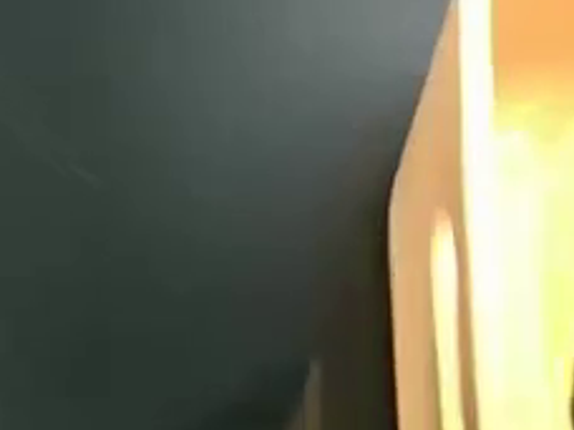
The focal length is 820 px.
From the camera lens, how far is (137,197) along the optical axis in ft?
0.643

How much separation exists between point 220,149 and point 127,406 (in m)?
0.064

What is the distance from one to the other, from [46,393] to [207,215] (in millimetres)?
54

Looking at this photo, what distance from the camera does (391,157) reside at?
0.201 m

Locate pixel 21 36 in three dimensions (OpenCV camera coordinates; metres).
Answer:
(-0.062, -0.042, 0.200)

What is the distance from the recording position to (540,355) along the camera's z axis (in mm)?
181

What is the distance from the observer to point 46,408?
7.38 inches

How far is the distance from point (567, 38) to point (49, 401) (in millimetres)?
140

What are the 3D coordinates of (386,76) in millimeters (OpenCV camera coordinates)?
(25, -35, 204)

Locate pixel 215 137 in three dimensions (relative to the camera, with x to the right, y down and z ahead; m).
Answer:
(-0.017, -0.019, 0.199)

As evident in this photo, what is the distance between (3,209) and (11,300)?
0.021 metres

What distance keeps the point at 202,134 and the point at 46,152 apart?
0.118ft

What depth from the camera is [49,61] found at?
0.656ft

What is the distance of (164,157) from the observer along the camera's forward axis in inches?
7.79

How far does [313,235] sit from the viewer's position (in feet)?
0.644

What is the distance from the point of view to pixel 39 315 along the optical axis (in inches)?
7.49

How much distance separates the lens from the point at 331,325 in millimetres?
193

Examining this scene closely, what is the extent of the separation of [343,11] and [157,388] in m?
0.102
